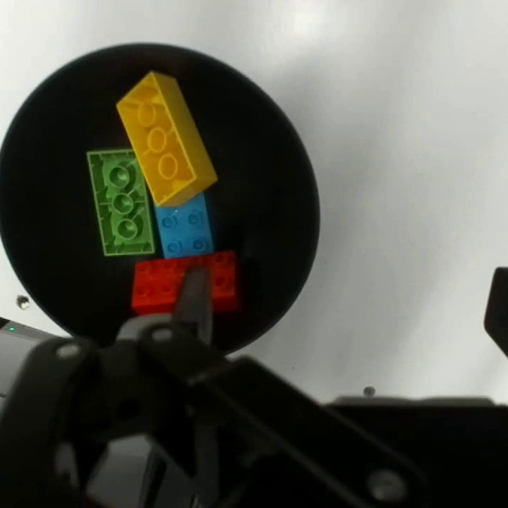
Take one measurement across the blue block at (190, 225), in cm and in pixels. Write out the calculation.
Actual size ≈ 3.2 cm
Opposite edges: (158, 231), (210, 222)
Size in the image = √((210 − 158)² + (231 − 222)²) = 53 px
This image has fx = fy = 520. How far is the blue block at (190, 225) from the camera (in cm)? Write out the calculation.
Depth = focal length × actual size ÷ size in the image = 520 × 3.2 ÷ 53 = 31.4 cm
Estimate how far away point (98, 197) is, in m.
0.30
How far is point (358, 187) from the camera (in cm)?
31.8
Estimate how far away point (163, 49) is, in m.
0.24
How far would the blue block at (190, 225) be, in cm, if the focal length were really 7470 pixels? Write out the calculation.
Depth = focal length × actual size ÷ size in the image = 7470 × 3.2 ÷ 53 = 451.0 cm
